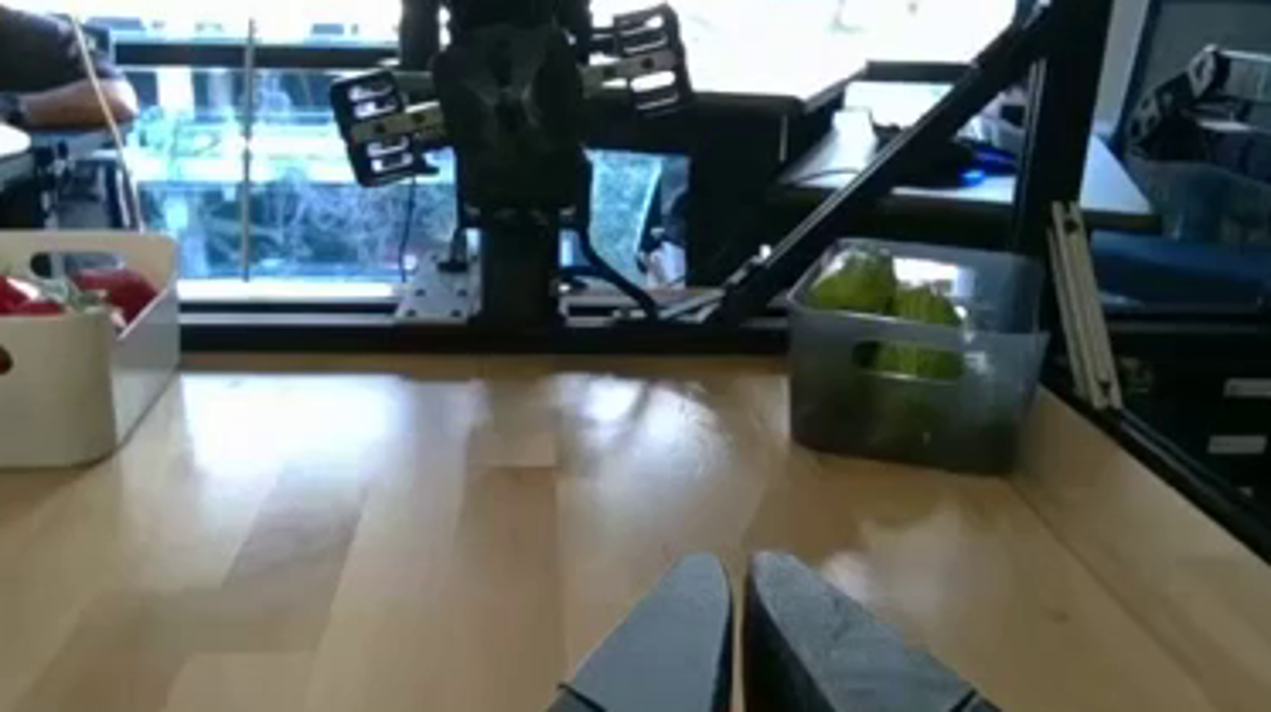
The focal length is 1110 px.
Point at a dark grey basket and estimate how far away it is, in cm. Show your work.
Position in the image: (945, 424)
Endpoints: (790, 342), (1038, 368)
Span in the image = sqrt((1038 - 790)^2 + (368 - 342)^2) = 249 px
True span ≈ 13.0 cm
Depth = focal length * true span / span in the image = 1110 * 13.0 / 249 = 58.0 cm
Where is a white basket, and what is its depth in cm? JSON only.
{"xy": [42, 413], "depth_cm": 55.6}
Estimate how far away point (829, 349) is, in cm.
60.5
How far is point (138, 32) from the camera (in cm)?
331.3
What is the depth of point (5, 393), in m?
0.546
